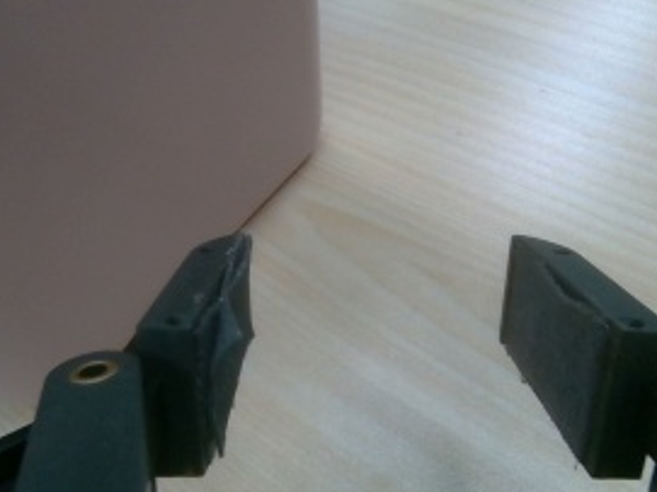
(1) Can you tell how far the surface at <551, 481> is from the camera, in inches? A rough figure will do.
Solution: Estimated at 5 in.
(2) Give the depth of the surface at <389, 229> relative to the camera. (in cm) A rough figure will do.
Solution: It's roughly 19 cm from the lens.
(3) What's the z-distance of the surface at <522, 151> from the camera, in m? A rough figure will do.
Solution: 0.21 m.
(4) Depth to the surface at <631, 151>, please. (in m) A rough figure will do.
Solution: It's 0.21 m away.
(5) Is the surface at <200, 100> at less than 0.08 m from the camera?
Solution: Nope.
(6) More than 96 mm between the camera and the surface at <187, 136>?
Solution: Yep.
